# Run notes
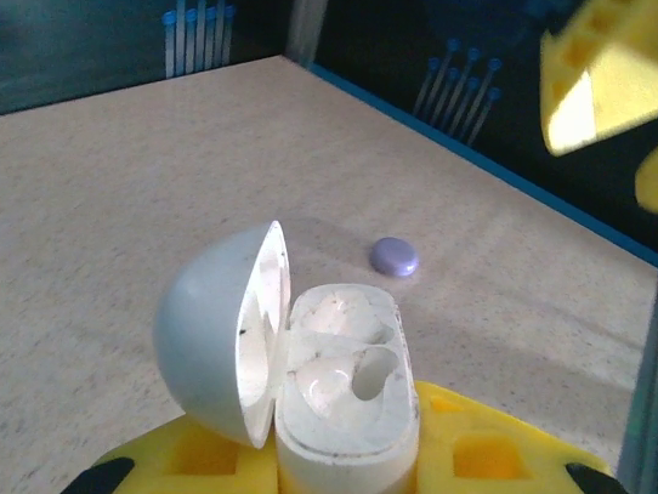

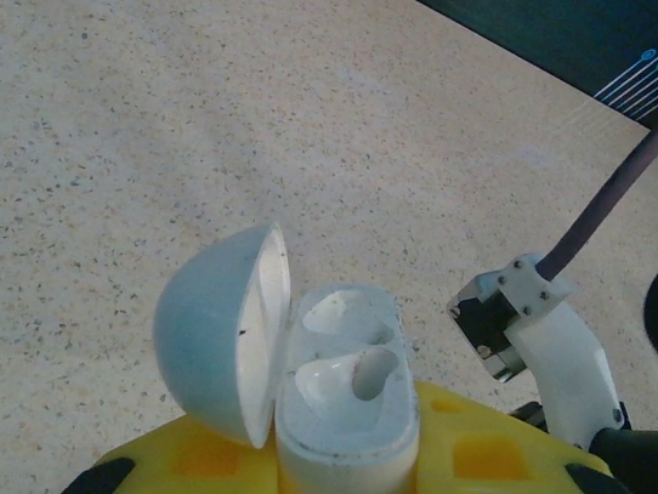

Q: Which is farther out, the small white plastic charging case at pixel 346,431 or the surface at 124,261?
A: the surface at 124,261
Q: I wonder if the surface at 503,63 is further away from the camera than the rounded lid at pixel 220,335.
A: yes
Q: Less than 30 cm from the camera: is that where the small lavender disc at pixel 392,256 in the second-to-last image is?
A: no
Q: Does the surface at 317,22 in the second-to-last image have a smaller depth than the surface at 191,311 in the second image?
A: no
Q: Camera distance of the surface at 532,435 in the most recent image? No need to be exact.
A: 7 cm
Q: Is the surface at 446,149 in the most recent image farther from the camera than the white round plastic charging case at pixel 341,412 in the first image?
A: yes
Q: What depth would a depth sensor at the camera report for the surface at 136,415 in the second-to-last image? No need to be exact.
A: 33 cm
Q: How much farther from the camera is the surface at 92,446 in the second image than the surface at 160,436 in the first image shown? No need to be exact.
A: 14 cm
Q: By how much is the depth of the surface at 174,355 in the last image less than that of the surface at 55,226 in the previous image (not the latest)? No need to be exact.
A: 38 cm
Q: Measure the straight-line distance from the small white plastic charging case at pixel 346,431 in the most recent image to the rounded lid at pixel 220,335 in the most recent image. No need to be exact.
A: 2 cm
